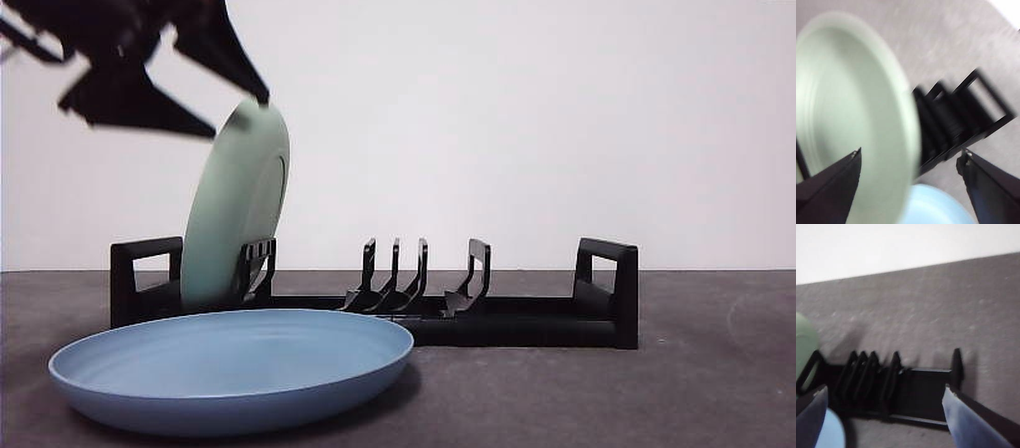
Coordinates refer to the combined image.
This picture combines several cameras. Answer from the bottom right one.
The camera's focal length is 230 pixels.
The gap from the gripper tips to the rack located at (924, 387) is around 32.0 cm.
